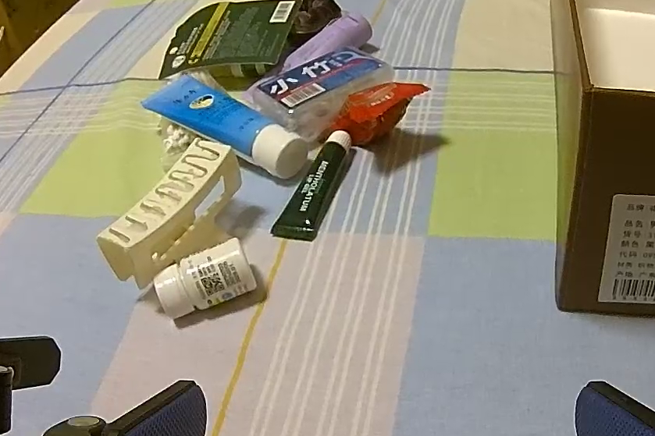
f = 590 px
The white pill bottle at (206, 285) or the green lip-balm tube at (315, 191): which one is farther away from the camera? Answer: The green lip-balm tube.
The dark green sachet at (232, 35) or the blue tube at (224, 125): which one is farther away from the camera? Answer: The dark green sachet.
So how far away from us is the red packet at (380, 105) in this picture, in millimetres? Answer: Approx. 332 millimetres.
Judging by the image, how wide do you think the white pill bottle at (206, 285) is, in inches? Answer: Approx. 1.1 inches.
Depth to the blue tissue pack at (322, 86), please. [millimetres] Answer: Approx. 371 millimetres.
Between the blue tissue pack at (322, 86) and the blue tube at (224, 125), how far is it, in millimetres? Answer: Approx. 68 millimetres.
